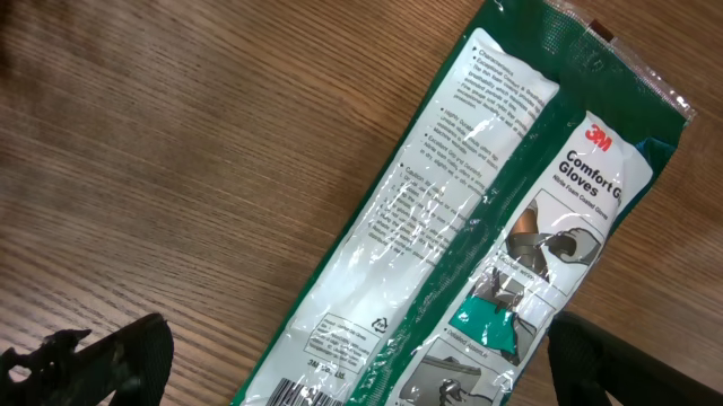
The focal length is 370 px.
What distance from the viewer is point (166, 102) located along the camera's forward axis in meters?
0.174

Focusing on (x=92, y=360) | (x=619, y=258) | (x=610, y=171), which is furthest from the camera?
(x=619, y=258)

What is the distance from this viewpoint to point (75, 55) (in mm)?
166

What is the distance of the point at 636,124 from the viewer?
199 millimetres

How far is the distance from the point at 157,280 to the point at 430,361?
14.6cm

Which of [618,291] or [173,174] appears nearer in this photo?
[173,174]

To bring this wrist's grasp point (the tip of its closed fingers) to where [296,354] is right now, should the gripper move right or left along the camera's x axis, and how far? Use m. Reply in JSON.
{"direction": "left", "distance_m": 0.031}

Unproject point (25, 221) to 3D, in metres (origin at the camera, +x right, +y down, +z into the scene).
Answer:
(-0.158, 0.008, 0.170)

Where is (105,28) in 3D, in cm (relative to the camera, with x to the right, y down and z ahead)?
(-11.9, -8.1, 16.7)

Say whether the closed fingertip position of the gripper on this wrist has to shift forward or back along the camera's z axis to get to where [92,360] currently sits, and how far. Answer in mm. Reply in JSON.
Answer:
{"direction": "back", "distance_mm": 26}

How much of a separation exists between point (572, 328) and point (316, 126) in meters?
0.141

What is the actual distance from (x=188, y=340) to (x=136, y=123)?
11.0cm

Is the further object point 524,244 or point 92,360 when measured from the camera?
point 524,244

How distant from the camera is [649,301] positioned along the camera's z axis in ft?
0.730

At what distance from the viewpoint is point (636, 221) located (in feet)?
0.710

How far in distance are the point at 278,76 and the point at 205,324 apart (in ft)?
0.428

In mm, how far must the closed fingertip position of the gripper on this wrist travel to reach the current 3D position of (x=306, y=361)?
97

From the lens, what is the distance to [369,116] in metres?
0.188

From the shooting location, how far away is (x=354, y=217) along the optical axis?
0.185 meters

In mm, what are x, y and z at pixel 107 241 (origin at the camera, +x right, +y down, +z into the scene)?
(-124, 18, 176)

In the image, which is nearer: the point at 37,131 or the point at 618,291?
the point at 37,131

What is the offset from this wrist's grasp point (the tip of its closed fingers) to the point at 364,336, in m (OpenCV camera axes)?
(0.001, 0.033, 0.090)

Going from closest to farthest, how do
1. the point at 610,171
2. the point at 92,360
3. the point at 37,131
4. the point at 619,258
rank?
the point at 92,360, the point at 37,131, the point at 610,171, the point at 619,258

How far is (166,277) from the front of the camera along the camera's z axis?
0.595 ft

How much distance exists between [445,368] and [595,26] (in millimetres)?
204

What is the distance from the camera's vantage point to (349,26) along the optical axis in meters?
0.183
